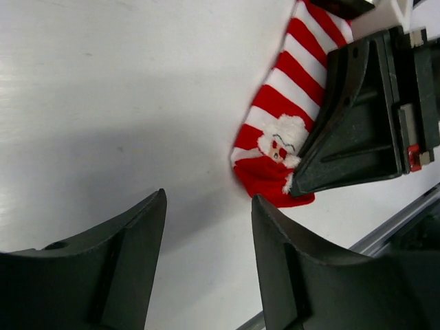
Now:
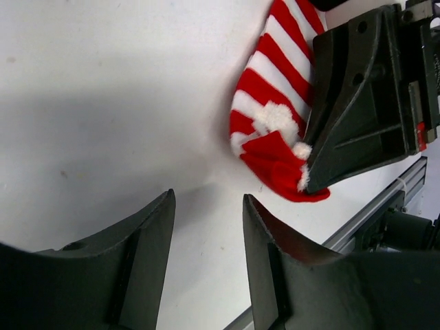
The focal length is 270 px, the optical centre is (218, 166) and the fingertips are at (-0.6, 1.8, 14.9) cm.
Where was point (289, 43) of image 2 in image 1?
[307, 58]
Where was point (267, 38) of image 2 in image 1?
[286, 55]
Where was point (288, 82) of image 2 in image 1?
[305, 94]
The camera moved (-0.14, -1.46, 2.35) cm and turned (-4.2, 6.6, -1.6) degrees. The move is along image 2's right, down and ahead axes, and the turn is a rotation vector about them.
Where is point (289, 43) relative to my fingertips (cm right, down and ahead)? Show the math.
Same point in image 1: (307, 58)
Lens distortion: small, but there's too little parallax to triangulate reliably
Depth by eye ~ 19.9 cm
Right of the camera = (x - centre x) * depth / focal length = (289 - 218) * 19.9 / 270 = 5.2 cm
Down from the camera = (y - centre y) * depth / focal length = (43 - 166) * 19.9 / 270 = -9.1 cm
Offset = (right, down, depth) - fingertips = (5.2, -9.1, 19.9) - (-0.6, 1.8, 14.9) = (5.8, -10.9, 5.0) cm
If I closed now, would that point be between the fingertips? no
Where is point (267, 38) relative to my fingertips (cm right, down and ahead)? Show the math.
Same point in image 1: (286, 55)
Lens distortion: small
Without the rotation = (286, 55) rotated by (4.2, -6.6, 1.6) degrees = (259, 36)
Disparity in x = 259 - 267 = -8 px, too small to triangulate
Depth by eye ~ 18.7 cm
Right of the camera = (x - centre x) * depth / focal length = (267 - 218) * 18.7 / 270 = 3.4 cm
Down from the camera = (y - centre y) * depth / focal length = (38 - 166) * 18.7 / 270 = -8.9 cm
Offset = (right, down, depth) - fingertips = (3.4, -8.9, 18.7) - (-0.6, 1.8, 14.9) = (4.0, -10.7, 3.8) cm
If I closed now, would that point be between the fingertips? no
